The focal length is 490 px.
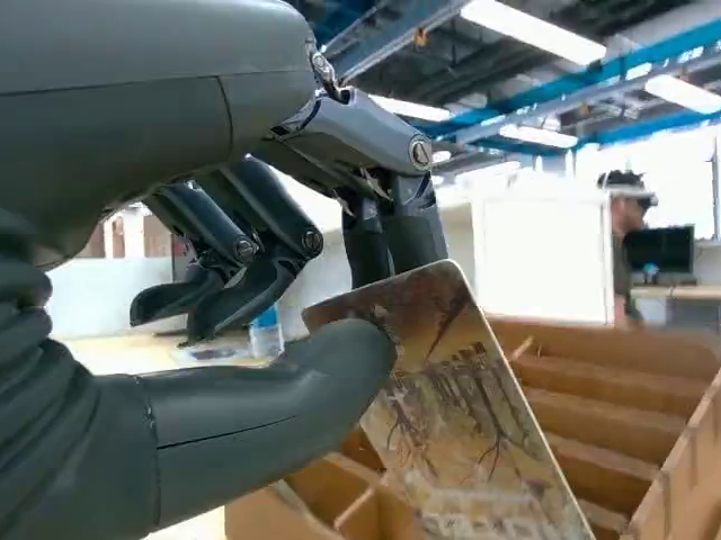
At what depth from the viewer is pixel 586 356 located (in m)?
0.247

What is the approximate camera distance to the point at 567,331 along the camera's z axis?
25.7 cm

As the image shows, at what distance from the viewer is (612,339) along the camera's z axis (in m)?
0.238

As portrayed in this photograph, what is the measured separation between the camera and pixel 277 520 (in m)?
0.201

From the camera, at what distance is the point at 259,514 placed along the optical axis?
0.212 m

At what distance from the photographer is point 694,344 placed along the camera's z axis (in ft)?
0.680

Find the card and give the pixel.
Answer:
[461, 417]

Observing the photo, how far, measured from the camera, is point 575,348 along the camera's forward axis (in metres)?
0.252

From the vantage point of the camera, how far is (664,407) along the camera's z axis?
196 mm

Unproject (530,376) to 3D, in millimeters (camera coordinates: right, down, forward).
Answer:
(87, 55, 247)
